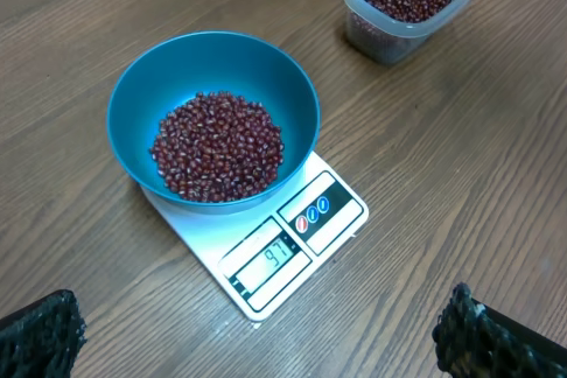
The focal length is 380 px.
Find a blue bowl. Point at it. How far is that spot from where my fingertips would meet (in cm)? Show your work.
Where the fingertips would meet: pixel (263, 312), depth ≈ 9.5 cm
Blue bowl: pixel (204, 61), depth ≈ 35.5 cm
Forward = object depth - fingertip depth = 35.5 - 9.5 = 26.0 cm
Right of the fingertips ≈ -5.8 cm
Down from the fingertips ≈ -14.4 cm
Straight-line distance = √(forward² + right² + down²) = √(26.0² + (-5.8)² + (-14.4)²) = 30.3 cm
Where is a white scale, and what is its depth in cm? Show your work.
Location: (261, 246)
Edge pixels: (198, 259), (318, 155)
Apparent size = √((318 - 198)² + (259 - 155)²) = 159 px
Real size ≈ 15.3 cm
Distance = focal length · real size / apparent size = 380 · 15.3 / 159 = 36.6 cm
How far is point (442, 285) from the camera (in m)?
0.350
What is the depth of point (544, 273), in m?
0.362
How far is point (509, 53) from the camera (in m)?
0.492
